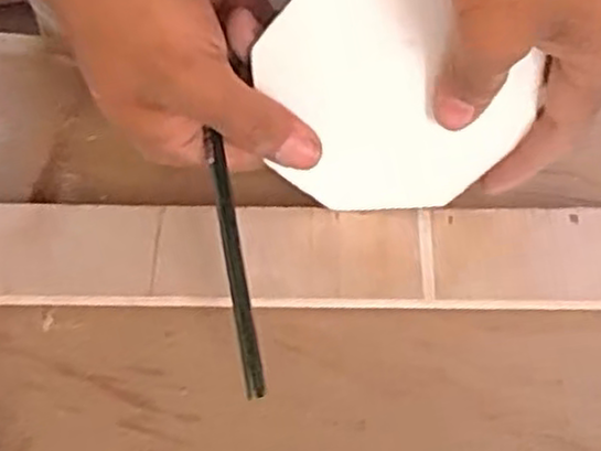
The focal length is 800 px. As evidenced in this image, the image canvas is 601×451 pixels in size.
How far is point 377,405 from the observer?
319 millimetres

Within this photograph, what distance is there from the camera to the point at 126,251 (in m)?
0.353

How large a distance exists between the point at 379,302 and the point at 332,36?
10.9cm

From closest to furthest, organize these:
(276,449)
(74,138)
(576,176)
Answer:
1. (276,449)
2. (576,176)
3. (74,138)

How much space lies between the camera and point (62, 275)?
35.0 cm

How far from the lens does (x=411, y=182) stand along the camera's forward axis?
0.342 meters

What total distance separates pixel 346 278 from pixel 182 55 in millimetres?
113

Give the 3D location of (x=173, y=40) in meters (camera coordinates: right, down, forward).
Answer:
(-0.045, -0.067, 0.290)

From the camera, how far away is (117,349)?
0.351 m

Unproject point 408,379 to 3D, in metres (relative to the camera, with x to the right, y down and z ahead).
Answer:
(0.045, 0.062, 0.322)

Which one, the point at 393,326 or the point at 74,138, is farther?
the point at 74,138

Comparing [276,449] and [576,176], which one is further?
[576,176]

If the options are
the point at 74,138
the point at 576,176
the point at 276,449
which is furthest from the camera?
the point at 74,138

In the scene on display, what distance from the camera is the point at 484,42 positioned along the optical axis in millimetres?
253

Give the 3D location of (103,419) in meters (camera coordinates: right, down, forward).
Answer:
(-0.079, 0.078, 0.334)

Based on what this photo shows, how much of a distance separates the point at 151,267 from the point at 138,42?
0.102 metres

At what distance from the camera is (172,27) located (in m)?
0.290

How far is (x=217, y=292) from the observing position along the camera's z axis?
339mm

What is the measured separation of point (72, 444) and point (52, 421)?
14 millimetres

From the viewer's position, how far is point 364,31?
11.92 inches

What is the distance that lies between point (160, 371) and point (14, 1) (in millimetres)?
1075

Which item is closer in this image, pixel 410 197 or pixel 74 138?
pixel 410 197

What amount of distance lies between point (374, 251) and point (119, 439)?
128mm
